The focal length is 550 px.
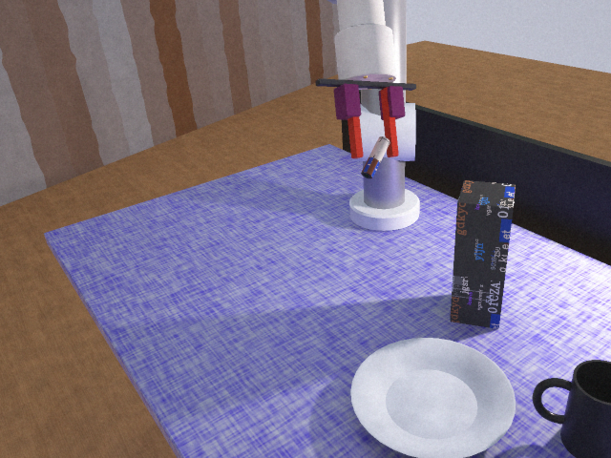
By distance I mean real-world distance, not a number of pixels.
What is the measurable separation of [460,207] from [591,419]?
291 millimetres

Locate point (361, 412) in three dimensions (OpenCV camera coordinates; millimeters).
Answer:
(66, 217, 649)

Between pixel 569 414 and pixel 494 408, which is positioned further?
pixel 494 408

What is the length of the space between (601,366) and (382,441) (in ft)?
0.84

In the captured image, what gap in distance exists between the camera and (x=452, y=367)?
0.72 m

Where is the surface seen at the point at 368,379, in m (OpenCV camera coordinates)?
(0.081, 0.192, 0.702)

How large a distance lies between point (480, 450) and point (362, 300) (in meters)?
0.33

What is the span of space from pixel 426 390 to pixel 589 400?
20.0 centimetres

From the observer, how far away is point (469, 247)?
0.74 metres

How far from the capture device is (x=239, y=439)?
2.160 ft

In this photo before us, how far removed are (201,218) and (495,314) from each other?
0.64 metres

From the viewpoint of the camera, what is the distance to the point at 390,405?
0.67 meters

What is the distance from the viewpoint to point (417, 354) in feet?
2.42

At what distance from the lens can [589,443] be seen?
569 millimetres

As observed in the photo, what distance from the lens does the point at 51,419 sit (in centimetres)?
176.7

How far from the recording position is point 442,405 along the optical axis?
0.67 metres

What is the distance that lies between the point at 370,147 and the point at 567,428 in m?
0.57

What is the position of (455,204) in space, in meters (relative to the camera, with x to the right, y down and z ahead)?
(0.312, -0.051, 1.130)

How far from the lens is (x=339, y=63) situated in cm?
61.6
